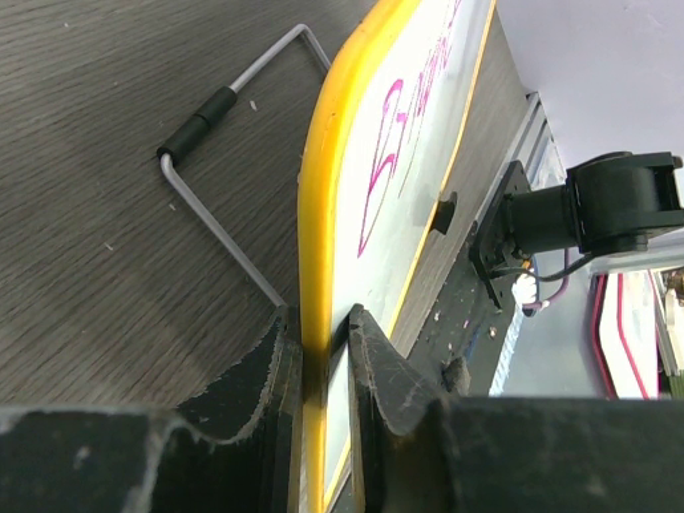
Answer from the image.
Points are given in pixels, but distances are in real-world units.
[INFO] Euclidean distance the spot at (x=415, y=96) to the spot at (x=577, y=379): 621 millimetres
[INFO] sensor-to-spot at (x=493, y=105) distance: 598 millimetres
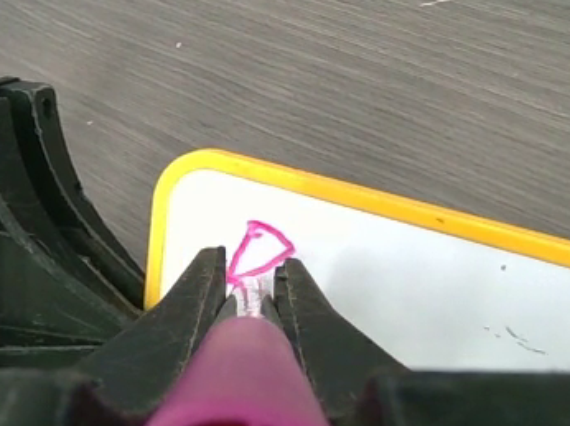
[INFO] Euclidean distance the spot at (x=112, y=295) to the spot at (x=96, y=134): 204 millimetres
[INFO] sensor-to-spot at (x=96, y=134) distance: 386 millimetres
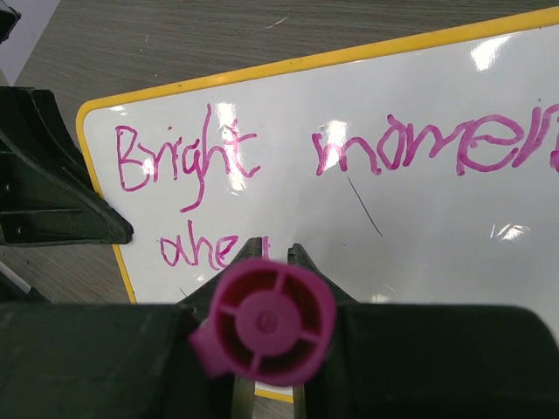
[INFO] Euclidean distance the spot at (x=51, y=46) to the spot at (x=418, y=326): 652 millimetres
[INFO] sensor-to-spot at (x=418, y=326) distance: 33 millimetres
